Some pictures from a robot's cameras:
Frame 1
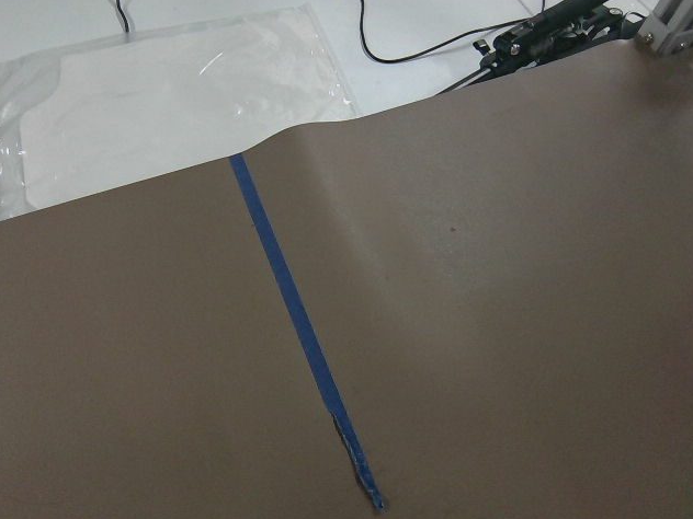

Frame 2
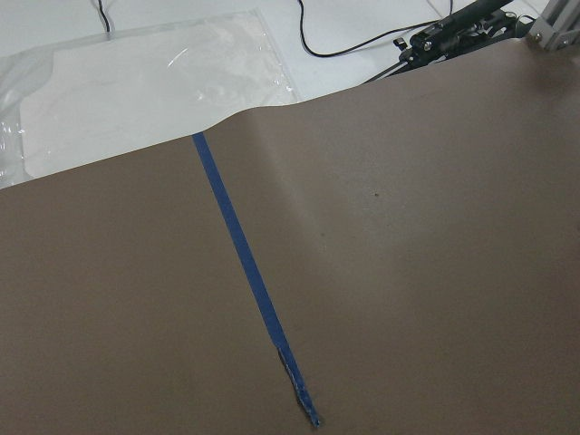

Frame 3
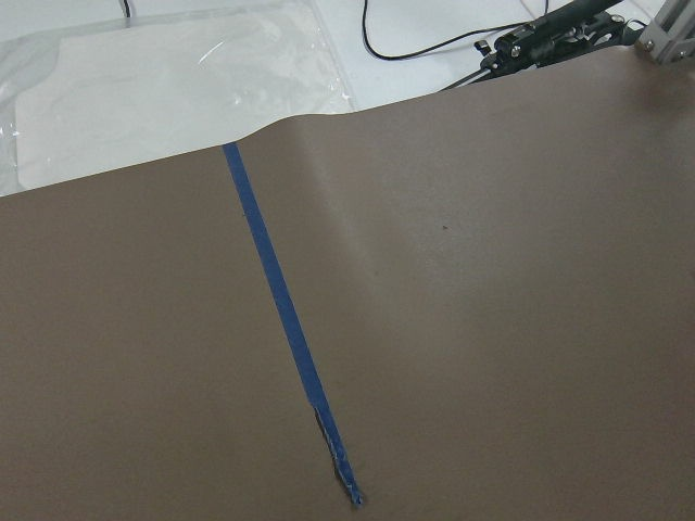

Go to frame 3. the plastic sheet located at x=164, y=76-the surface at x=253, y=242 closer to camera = surface at x=253, y=242
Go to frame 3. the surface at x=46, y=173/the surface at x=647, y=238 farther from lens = surface at x=46, y=173
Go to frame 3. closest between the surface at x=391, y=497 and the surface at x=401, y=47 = surface at x=391, y=497
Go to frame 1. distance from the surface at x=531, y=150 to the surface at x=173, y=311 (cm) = 28.3
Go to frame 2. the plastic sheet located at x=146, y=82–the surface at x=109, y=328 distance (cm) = 35.8
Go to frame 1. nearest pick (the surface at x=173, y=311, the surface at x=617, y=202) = surface at x=173, y=311
